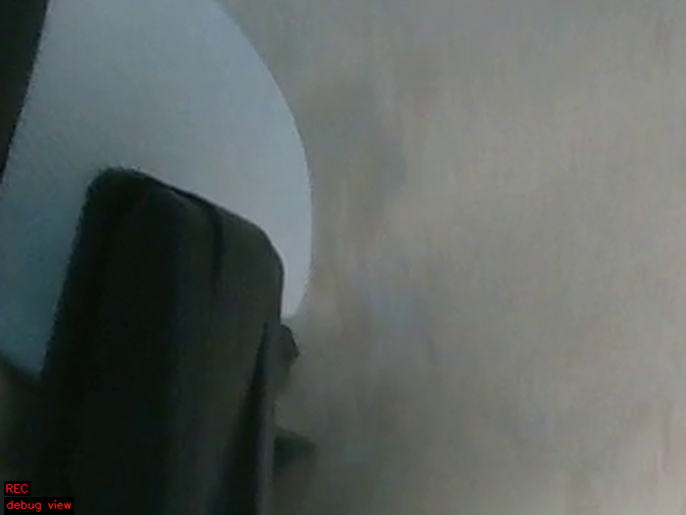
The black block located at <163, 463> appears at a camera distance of 3 in.
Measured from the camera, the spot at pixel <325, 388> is 9 in away.
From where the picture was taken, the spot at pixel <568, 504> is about 8 in away.
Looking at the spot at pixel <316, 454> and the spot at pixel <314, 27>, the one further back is the spot at pixel <314, 27>.
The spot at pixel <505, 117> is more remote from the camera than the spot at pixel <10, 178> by 6 in.
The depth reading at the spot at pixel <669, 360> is 8 in.
